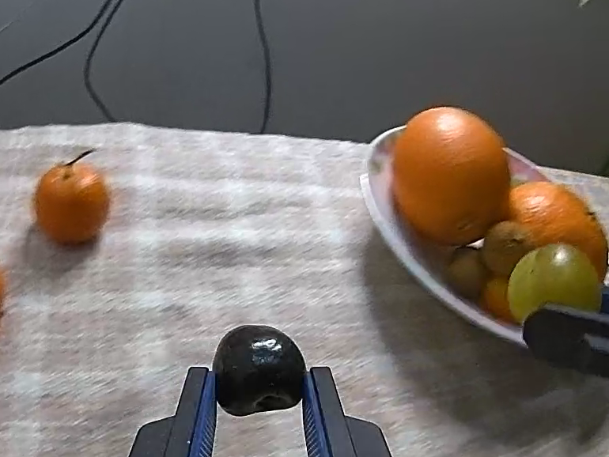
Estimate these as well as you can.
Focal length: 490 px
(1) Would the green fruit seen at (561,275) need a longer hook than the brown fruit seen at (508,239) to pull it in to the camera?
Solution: no
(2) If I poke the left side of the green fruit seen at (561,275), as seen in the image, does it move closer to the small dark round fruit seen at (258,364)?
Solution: no
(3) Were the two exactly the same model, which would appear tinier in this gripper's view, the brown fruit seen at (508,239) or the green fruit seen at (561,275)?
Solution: the brown fruit
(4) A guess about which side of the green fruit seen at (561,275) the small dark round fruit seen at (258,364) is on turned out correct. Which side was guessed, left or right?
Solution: left
